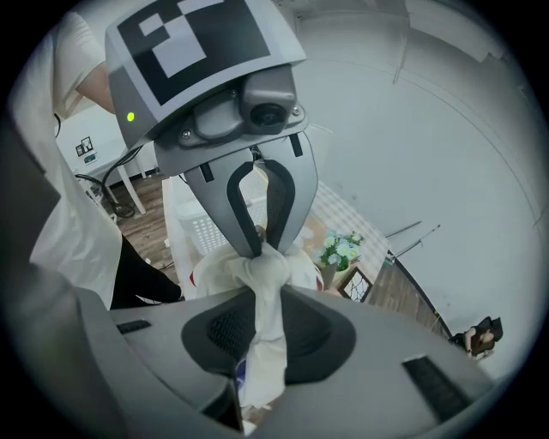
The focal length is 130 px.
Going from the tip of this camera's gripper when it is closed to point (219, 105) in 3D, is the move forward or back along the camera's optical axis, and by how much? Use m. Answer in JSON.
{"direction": "back", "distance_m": 0.038}

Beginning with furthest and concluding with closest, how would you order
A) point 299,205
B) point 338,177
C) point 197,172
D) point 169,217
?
point 338,177
point 169,217
point 299,205
point 197,172

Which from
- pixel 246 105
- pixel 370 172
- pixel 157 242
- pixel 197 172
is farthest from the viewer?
pixel 370 172

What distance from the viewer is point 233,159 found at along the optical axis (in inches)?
3.77

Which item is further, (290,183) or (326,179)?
(326,179)

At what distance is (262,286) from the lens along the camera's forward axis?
0.298ft

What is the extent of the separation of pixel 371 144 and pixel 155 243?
271.8cm

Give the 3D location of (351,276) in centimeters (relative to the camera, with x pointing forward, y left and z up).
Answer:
(44.7, -31.1, -23.4)

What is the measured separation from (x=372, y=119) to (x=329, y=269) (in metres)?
1.906

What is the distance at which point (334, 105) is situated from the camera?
1375 mm

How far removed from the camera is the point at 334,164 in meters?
1.777

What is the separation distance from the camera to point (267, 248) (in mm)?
124

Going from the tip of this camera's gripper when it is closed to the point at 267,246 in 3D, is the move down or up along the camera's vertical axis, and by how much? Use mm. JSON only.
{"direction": "up", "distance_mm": 25}

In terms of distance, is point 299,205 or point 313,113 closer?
point 299,205

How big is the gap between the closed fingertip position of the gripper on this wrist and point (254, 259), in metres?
0.022

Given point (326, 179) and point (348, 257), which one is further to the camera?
point (326, 179)

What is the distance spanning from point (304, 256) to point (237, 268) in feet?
0.213

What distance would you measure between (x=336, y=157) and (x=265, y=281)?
2.102 metres

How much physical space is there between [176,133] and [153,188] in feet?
7.219

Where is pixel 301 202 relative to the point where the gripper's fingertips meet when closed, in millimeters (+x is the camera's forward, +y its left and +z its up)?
(8, -32, 67)

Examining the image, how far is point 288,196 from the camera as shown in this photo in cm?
11.6

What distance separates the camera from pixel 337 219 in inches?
26.18

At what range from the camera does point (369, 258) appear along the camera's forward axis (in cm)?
53.5

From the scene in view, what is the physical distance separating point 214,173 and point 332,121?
7.061 feet

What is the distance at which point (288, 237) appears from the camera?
12.4cm

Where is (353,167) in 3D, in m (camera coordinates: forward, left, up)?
(1.586, -1.132, 0.714)

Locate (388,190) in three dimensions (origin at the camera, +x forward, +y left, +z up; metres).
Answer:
(1.336, -1.485, 0.356)
